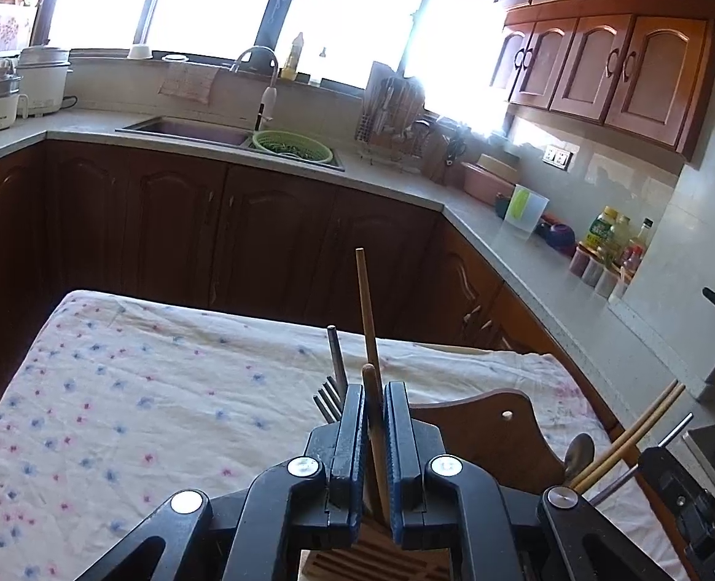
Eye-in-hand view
Input: Looking at this photo, would you say the spot at pixel (349, 323) is nearer to the camera than the spot at pixel (158, 390)?
A: No
B: Yes
Output: A
Input: Do you think the spot at pixel (234, 184) or the spot at pixel (225, 471) is closer to the camera?
A: the spot at pixel (234, 184)
B: the spot at pixel (225, 471)
Output: B
Input: Could you estimate how far the spot at pixel (108, 508) is from the camera?
A: 212 mm
B: 444 mm
C: 101 mm
D: 930 mm
Output: A
Input: distance from camera to the spot at pixel (482, 75)?
A: 1590 mm
B: 2345 mm
Output: A
Input: Looking at this photo, what's the depth of the spot at pixel (64, 182)?
A: 1472 mm
B: 979 mm
Output: B
